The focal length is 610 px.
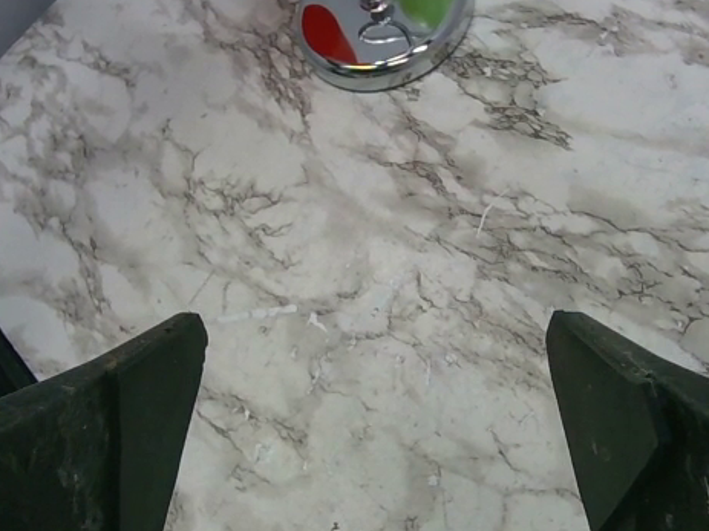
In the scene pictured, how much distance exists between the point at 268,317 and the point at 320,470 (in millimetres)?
111

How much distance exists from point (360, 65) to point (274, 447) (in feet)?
0.931

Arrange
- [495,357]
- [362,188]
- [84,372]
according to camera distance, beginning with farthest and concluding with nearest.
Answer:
[362,188]
[495,357]
[84,372]

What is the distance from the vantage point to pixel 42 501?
0.277ft

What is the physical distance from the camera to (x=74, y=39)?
615 mm

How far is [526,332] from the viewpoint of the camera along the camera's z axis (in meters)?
0.366

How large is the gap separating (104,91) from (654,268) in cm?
49.6

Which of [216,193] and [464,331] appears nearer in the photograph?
[464,331]

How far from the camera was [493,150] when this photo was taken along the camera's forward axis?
0.415 meters

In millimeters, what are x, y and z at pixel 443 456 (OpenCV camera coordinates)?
(53, 114, 359)

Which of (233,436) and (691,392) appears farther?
(233,436)

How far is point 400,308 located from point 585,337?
0.282 metres

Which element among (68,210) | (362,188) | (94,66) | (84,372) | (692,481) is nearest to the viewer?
(692,481)

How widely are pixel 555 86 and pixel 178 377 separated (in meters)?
0.367

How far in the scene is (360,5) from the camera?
1.549 feet

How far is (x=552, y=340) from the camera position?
0.144m

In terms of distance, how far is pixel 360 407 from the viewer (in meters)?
0.386

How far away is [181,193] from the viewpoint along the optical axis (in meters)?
0.498

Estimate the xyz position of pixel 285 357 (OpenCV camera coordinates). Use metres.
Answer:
(-0.046, 0.062, 0.416)

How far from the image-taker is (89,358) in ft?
1.552

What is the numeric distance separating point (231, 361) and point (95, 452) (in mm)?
335

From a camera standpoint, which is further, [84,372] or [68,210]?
[68,210]

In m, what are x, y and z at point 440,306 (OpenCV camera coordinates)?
(0.056, 0.027, 0.390)
